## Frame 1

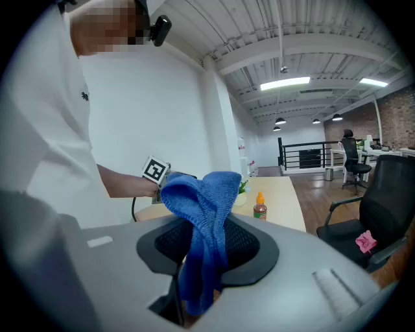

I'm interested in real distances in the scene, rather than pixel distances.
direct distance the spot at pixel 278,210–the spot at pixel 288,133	6.09 m.
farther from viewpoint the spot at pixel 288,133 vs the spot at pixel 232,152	The spot at pixel 288,133.
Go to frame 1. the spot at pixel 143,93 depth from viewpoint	0.69 m.
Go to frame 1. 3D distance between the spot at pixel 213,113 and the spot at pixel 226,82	1.68 m.
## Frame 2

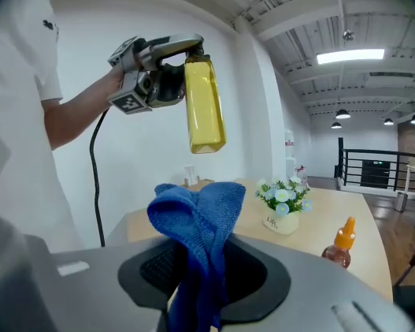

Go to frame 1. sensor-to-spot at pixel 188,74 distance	1.18 m.
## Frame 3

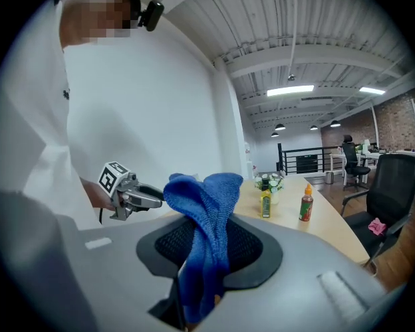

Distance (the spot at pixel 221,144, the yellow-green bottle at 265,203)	1.20 m.
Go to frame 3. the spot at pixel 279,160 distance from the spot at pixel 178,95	4.46 m.
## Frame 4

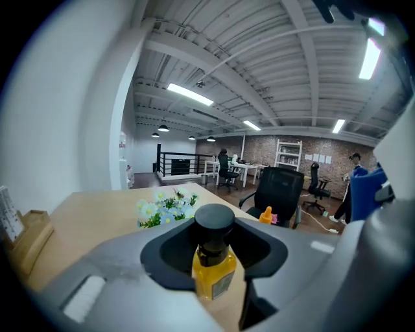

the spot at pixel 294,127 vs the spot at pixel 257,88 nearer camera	The spot at pixel 257,88.
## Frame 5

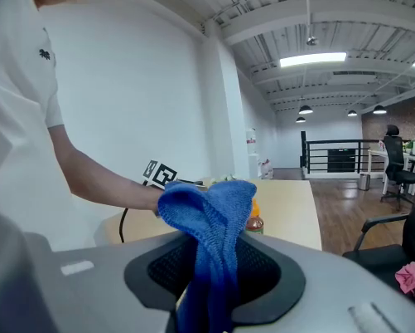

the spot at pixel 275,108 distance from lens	5.01 m.
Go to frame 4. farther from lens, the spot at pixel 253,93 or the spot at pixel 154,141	The spot at pixel 154,141.
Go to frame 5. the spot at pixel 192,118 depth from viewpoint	1.26 m.
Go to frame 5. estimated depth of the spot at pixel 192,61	1.23 m.
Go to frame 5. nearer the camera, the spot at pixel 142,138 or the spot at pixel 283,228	The spot at pixel 283,228.
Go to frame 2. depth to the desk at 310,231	0.29 m.
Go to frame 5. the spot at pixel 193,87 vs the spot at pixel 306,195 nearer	The spot at pixel 306,195.
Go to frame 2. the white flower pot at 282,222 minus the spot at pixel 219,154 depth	-0.72 m.
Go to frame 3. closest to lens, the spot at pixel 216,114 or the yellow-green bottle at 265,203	The yellow-green bottle at 265,203.
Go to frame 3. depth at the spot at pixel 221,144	1.51 m.
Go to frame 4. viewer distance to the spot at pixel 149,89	2.21 m.
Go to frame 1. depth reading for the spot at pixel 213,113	1.45 m.
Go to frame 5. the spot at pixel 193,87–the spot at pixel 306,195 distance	1.44 m.
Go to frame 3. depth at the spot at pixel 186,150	0.88 m.
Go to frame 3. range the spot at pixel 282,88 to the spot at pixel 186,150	2.44 m.
